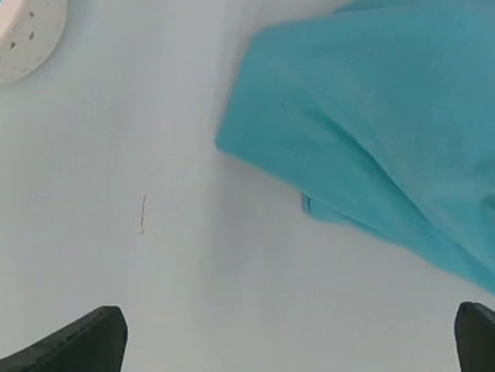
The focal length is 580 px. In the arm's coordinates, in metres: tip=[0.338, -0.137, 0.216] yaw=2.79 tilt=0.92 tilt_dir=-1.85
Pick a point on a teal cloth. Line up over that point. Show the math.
Teal cloth: at (473, 115)
Where the gripper would land: (325, 291)
Offset right in the picture ≈ 0.075 m
Offset up in the picture ≈ 0.085 m
Picture right, in the arm's axes = (cos(yaw), sin(yaw)) = (cos(2.79), sin(2.79)) = (-0.939, 0.344)
Picture up, in the arm's axes = (-sin(yaw), cos(yaw)) = (-0.344, -0.939)
Move = offset right * picture right + offset up * picture up = 0.075 * (-0.939, 0.344) + 0.085 * (-0.344, -0.939) = (-0.100, -0.054) m
New position = tip + move = (0.338, -0.137) + (-0.100, -0.054) = (0.238, -0.191) m
Length of the move = sqrt((-0.100)^2 + (-0.054)^2) = 0.114 m
Lined up before the move (within 0.02 m)? 0.114 >= 0.02, so no
